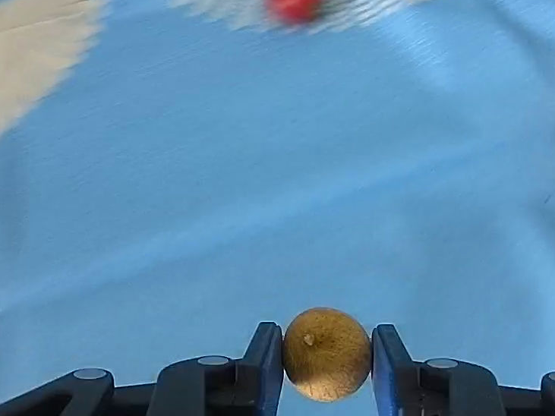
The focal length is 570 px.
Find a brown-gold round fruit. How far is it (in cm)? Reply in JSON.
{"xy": [326, 345], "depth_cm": 13.0}
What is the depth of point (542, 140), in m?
0.269
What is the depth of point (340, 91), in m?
0.297
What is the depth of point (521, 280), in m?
0.237
